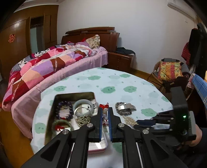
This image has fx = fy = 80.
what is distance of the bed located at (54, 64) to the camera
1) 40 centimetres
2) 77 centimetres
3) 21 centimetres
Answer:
2
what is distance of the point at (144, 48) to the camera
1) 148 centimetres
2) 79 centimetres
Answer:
1
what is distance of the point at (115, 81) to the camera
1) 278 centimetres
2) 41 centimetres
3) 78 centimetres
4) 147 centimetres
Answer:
2
